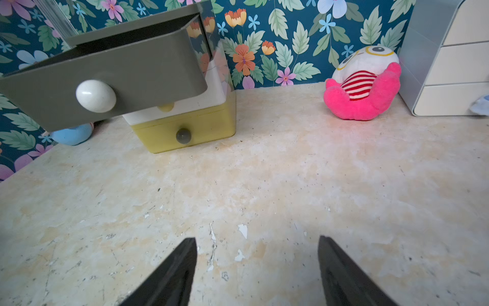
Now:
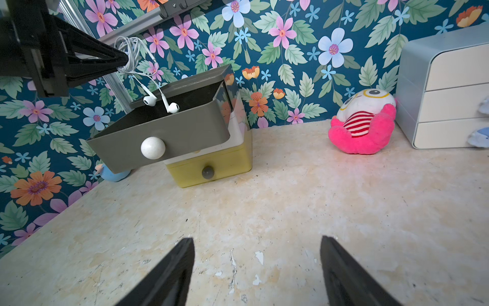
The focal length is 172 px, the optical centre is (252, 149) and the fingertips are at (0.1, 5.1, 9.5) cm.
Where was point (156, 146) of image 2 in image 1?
[100, 93]
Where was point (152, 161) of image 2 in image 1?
[98, 115]
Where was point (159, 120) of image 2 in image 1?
[102, 55]
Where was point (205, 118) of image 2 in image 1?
[171, 56]
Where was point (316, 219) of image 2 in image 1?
[307, 189]
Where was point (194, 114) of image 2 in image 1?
[154, 49]
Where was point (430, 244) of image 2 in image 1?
[427, 215]
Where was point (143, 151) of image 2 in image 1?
[80, 99]
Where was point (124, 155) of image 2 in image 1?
[54, 106]
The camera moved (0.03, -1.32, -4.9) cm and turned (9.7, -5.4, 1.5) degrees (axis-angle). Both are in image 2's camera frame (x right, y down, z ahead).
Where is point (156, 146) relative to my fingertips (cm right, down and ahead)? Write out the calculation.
In image 1: (100, 93)
Lens distortion: small
Corrected for the turn = (100, 93) rotated by (-9.7, 5.4, -1.5) degrees = (130, 130)
Disparity in x = 130 - 156 = -26 px
Pixels from centre = 130 - 252 = -122 px
Depth = (focal length × move right - pixels from centre × move ahead) / disparity = (172 × 0.03 - (-122) × (-4.9)) / (-26) = (5.16 - 597.8) / (-26) = -592.64 / (-26) = 22.8 cm
Right of the camera = (x - centre x) × depth / focal length = (156 - 252) × 22.8 / 172 = -12.7 cm
Down from the camera = (y - centre y) × depth / focal length = (146 - 149) × 22.8 / 172 = -0.4 cm
Offset = (right, down, depth) - fingertips = (-12.7, -0.4, 22.8) - (0.1, 5.1, 9.5) = (-12.8, -5.5, 13.3) cm
Between the fingers? no
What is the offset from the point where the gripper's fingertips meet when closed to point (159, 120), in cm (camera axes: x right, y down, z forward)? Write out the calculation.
In image 1: (102, 55)
Lens distortion: small
Corrected for the turn = (102, 55) rotated by (-9.7, 5.4, -1.5) degrees = (135, 98)
Disparity in x = 135 - 159 = -24 px
Pixels from centre = 135 - 252 = -117 px
Depth = (focal length × move right - pixels from centre × move ahead) / disparity = (172 × 0.03 - (-117) × (-4.9)) / (-24) = (5.16 - 573.3) / (-24) = -568.14 / (-24) = 23.7 cm
Right of the camera ≈ -13.0 cm
Down from the camera ≈ -3.7 cm
Offset = (right, down, depth) - fingertips = (-13.0, -3.7, 23.7) - (0.1, 5.1, 9.5) = (-13.1, -8.8, 14.2) cm
Between the fingers? no
